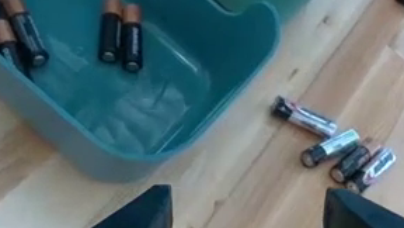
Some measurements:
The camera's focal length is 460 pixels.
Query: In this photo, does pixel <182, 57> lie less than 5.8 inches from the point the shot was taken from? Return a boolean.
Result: false
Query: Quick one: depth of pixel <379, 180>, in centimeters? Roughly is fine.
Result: 34 centimeters
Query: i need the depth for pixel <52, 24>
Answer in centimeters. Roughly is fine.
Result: 31 centimeters
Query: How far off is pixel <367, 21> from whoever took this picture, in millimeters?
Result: 427 millimeters
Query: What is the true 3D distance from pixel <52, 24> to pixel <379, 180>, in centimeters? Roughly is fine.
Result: 26 centimeters
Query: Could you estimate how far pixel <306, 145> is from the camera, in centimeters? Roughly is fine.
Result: 34 centimeters
